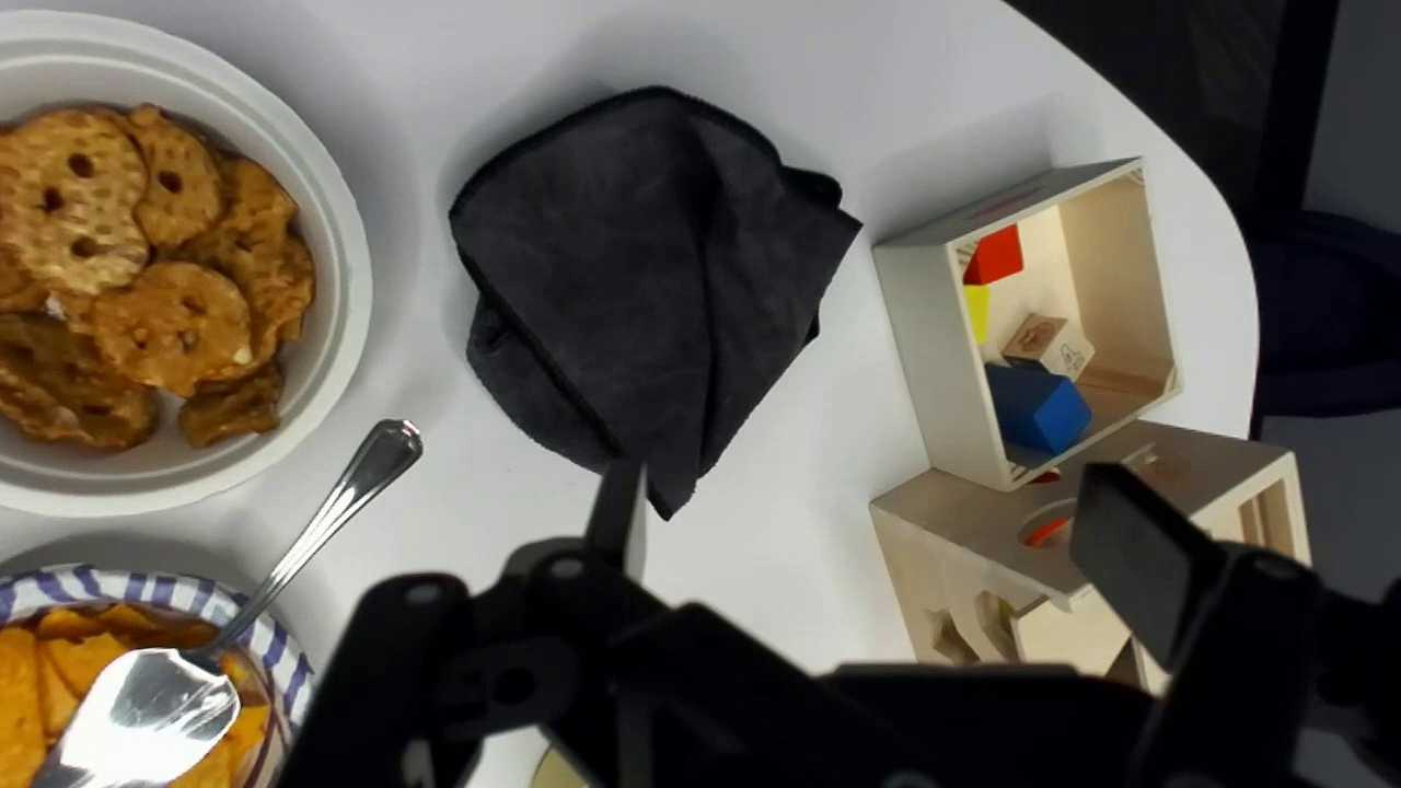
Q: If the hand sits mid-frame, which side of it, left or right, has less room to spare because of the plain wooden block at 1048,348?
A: Right.
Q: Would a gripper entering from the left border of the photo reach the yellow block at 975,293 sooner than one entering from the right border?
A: No.
